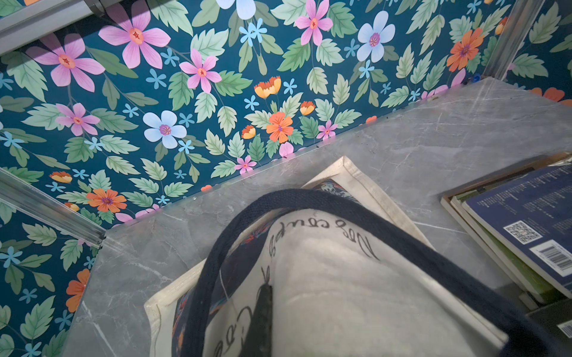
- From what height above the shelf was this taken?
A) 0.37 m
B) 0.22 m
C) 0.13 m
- A)
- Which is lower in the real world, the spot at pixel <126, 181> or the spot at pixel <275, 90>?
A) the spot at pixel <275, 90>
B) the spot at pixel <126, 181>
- B)
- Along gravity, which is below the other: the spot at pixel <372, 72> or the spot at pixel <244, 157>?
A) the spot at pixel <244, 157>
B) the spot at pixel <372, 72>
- A)
